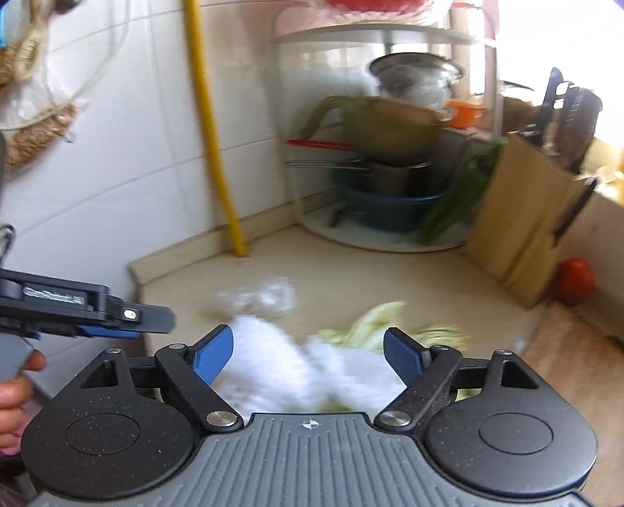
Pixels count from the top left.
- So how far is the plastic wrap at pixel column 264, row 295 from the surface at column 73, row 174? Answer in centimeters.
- About 33.6 centimetres
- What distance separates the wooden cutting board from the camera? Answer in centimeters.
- About 31.1 centimetres
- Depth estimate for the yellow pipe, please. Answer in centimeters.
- About 41.3 centimetres
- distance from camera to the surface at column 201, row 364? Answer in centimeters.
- About 8.8 centimetres
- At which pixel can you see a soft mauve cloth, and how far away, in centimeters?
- Can't see any soft mauve cloth
